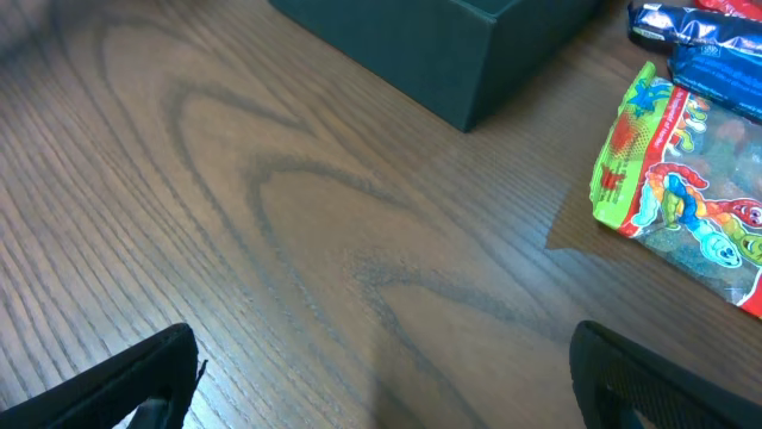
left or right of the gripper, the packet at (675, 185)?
right
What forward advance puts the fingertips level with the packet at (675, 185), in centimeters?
12.2 cm
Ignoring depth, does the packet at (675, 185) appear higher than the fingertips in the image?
yes
